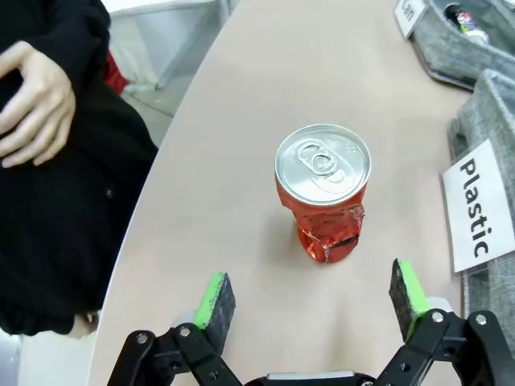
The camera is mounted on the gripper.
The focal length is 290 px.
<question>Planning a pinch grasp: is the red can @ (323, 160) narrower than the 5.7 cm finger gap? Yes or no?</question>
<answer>yes</answer>
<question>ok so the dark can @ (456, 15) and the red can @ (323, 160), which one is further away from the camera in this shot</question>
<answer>The dark can is farther.</answer>
